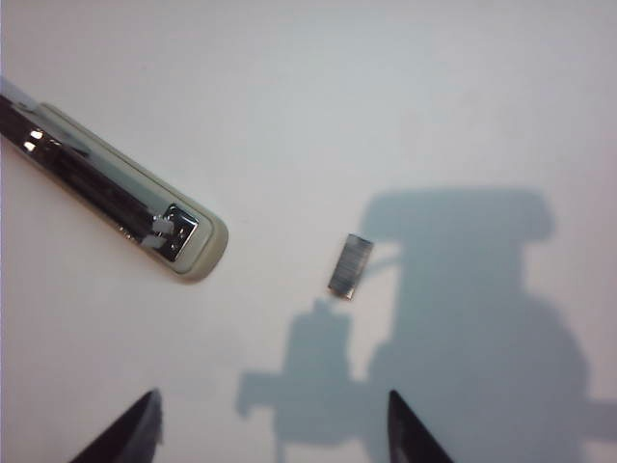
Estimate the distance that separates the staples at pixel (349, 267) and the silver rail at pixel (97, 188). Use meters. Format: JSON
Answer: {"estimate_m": 0.136}
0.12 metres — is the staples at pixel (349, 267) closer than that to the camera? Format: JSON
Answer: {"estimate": false}
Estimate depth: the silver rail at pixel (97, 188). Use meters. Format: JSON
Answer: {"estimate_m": 0.228}
